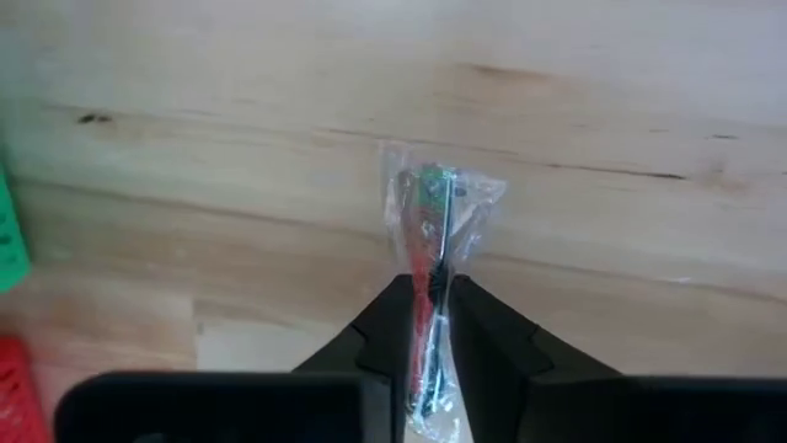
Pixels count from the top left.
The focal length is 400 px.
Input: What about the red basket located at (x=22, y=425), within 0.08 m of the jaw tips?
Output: no
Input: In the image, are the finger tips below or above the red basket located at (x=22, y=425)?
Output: above
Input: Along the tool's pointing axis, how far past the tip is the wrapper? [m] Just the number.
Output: 0.014
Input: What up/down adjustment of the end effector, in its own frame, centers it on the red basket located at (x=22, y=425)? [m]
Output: 0.072 down
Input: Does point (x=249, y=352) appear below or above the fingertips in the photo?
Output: below
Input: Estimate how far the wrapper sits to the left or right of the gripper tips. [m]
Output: 0.003 right
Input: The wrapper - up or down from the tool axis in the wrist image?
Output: up
